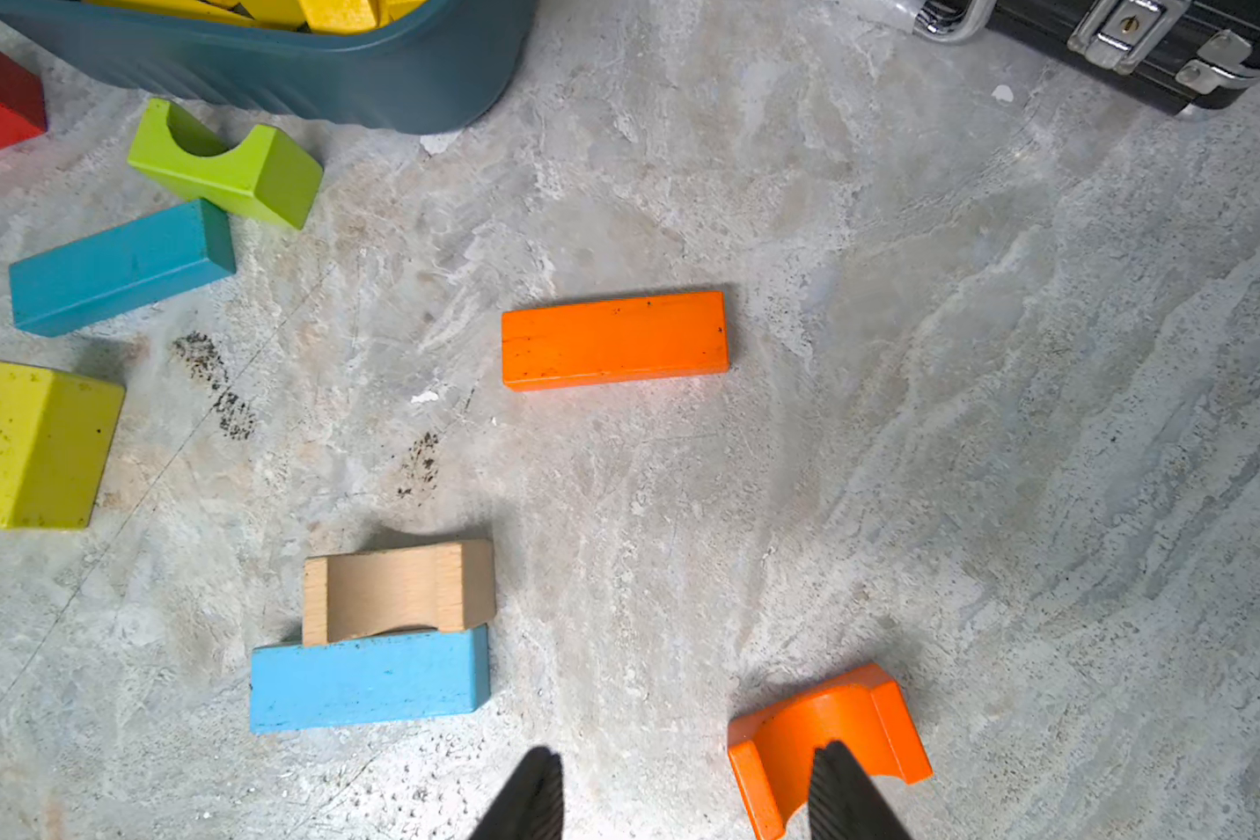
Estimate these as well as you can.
<question>Suppose the orange arch block at pixel (853,709) is pushed on its right side, camera view. Does it slide toward the blue bar at pixel (155,258)?</question>
<answer>yes</answer>
<question>Someone behind the camera is looking at the blue bar at pixel (155,258). Which way should they turn their head to see the orange arch block at pixel (853,709), left or right?</question>
<answer>right</answer>
